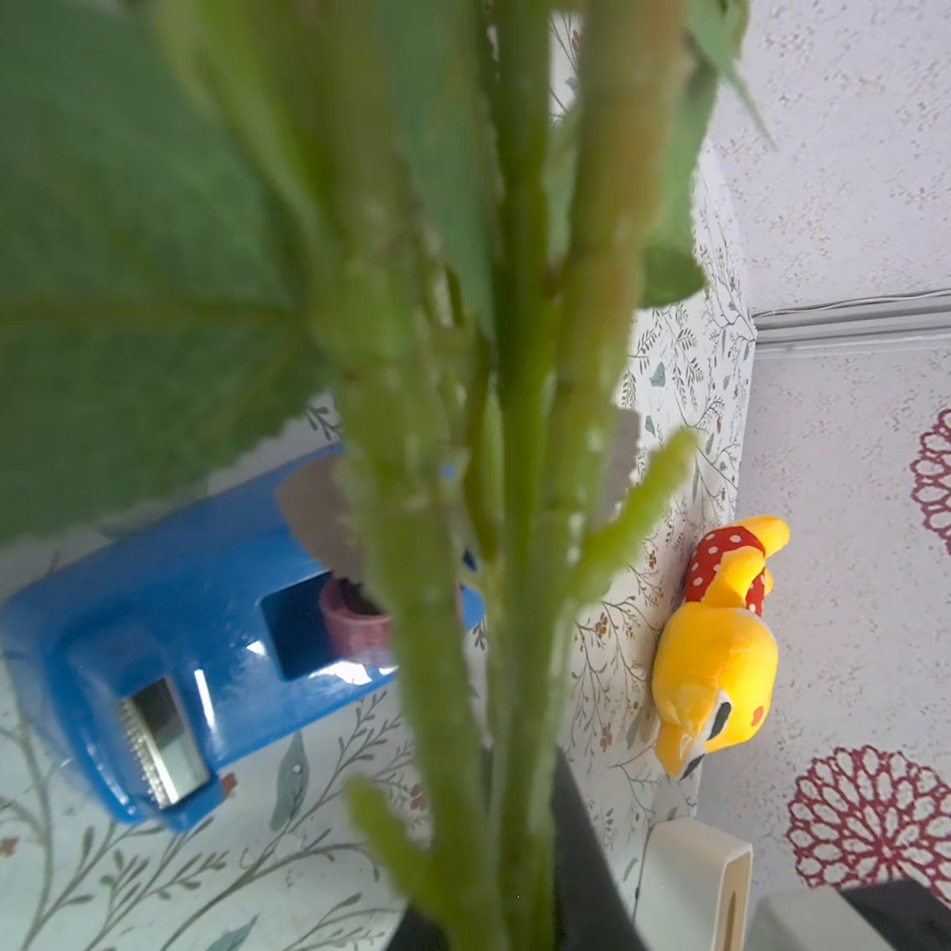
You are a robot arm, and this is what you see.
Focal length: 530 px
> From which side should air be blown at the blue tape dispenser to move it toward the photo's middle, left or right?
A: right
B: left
B: left
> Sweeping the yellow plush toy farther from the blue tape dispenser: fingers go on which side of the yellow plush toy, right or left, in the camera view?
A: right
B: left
B: left
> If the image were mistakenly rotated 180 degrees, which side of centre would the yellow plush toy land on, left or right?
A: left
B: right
A: left
